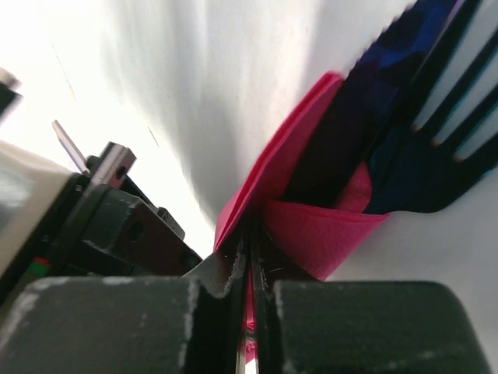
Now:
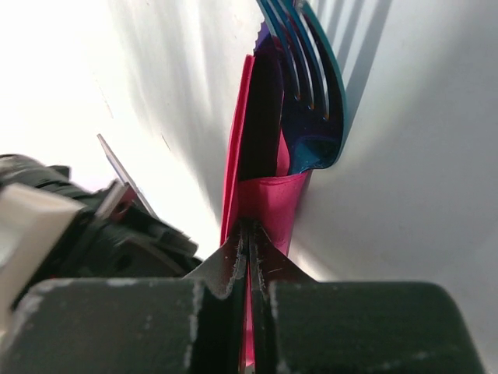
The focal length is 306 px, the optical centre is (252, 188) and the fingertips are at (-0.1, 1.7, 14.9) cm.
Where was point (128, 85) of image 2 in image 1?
[102, 59]
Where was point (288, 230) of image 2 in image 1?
[335, 262]
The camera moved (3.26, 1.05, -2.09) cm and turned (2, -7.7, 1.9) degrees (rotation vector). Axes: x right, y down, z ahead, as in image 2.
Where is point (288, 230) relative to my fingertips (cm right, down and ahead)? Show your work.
Match in image 1: (335, 262)
Lens distortion: small
Without the rotation = (335, 262) rotated by (-2, 7.7, -1.9) degrees = (385, 274)
Disparity in x = 385 − 288 = 97 px
Pixels from centre = 385 − 252 = 133 px
Depth = (focal length × move right − pixels from centre × move ahead) / disparity = (306 × 3.26 − 133 × (-2.09)) / 97 = (997.56 − (-277.97)) / 97 = 1275.53 / 97 = 13.1 cm
Right of the camera = (x − centre x) × depth / focal length = (288 − 252) × 13.1 / 306 = 1.5 cm
Down from the camera = (y − centre y) × depth / focal length = (230 − 188) × 13.1 / 306 = 1.8 cm
Offset = (right, down, depth) − fingertips = (1.5, 1.8, 13.1) − (-0.1, 1.7, 14.9) = (1.6, 0.1, -1.8) cm
If I closed now, would that point be between the fingertips? maybe
